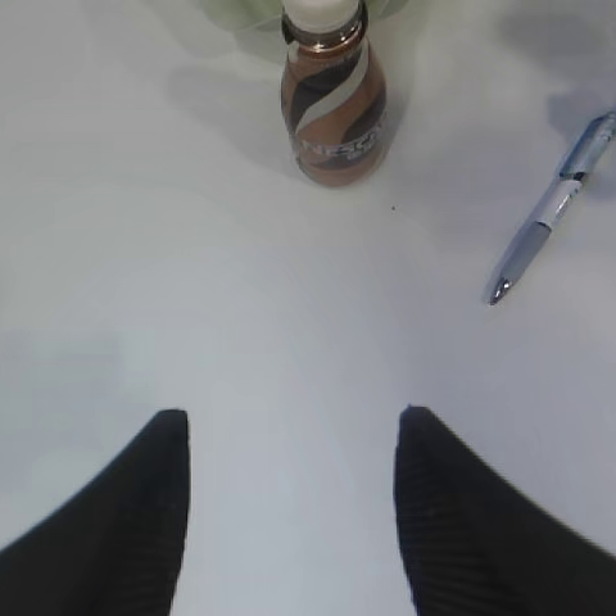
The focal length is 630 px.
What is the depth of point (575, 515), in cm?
34.5
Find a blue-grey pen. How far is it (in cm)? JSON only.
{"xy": [579, 166], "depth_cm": 37.6}
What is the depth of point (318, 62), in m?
0.282
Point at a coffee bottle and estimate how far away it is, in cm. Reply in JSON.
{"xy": [334, 86], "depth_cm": 29.7}
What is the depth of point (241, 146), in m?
0.419
